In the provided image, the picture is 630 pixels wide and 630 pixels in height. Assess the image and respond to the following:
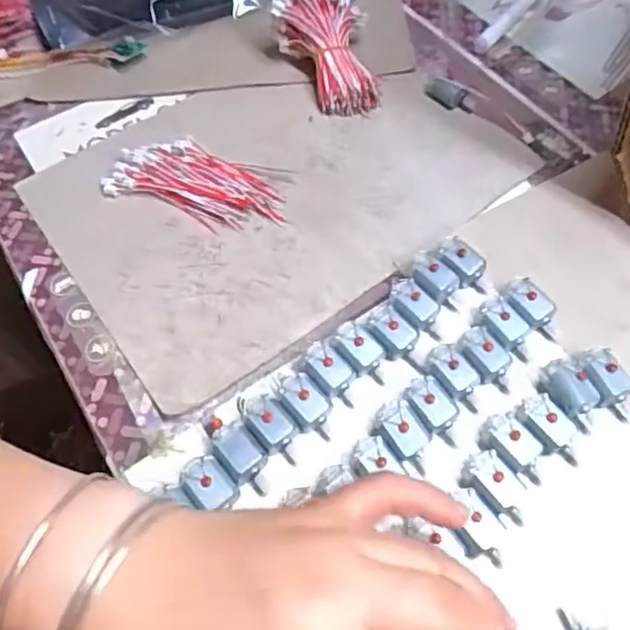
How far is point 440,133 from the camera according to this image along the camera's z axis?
412 mm

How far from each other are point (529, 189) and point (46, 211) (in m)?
0.308

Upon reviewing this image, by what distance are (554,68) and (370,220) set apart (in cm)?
18.9

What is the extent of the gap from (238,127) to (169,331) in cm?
15.8

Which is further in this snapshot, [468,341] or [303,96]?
[303,96]

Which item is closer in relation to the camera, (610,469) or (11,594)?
(11,594)

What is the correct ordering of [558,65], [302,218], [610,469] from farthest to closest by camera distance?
[558,65], [302,218], [610,469]

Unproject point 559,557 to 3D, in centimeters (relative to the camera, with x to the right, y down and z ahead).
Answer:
(11.2, 11.1, 28.1)

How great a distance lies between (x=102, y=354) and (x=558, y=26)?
0.397 m

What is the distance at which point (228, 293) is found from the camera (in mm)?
362

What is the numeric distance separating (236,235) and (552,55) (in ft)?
0.876

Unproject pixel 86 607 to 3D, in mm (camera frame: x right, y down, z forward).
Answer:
(-72, 93, 207)

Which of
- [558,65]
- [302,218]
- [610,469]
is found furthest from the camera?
[558,65]

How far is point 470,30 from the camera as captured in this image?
0.451 m

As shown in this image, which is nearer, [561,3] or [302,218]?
[302,218]

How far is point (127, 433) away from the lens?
325mm

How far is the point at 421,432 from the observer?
297 millimetres

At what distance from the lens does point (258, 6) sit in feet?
1.563

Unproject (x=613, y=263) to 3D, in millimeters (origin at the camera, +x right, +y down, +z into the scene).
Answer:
(171, -30, 341)

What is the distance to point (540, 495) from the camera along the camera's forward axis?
0.290 metres

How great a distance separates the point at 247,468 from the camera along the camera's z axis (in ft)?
0.966

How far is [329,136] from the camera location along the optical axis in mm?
417
